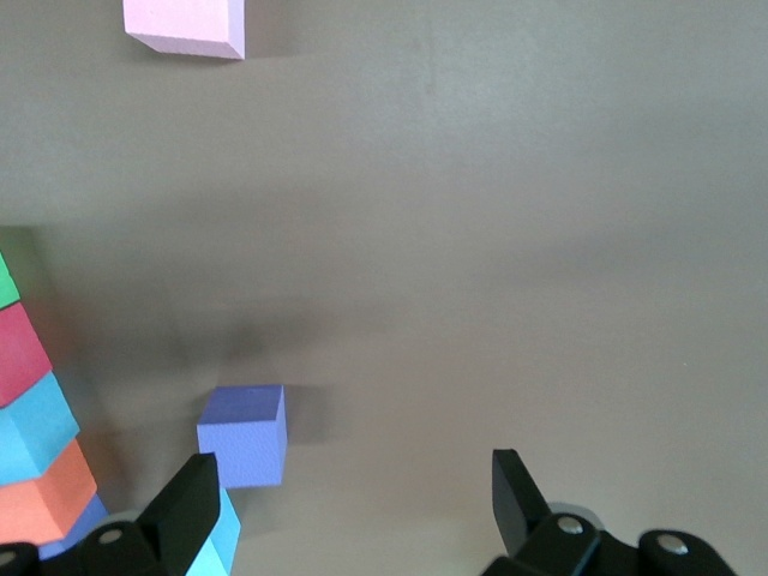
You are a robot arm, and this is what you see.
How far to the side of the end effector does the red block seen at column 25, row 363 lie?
Best guess: 0.270 m to the left.

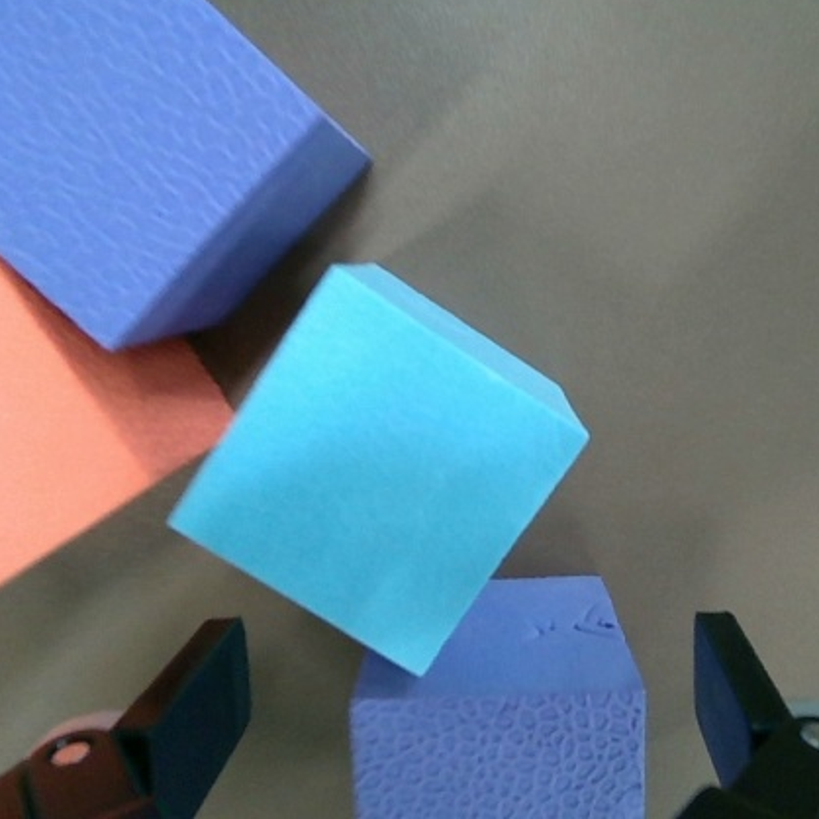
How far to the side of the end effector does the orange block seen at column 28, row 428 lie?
Best guess: 0.083 m to the left.

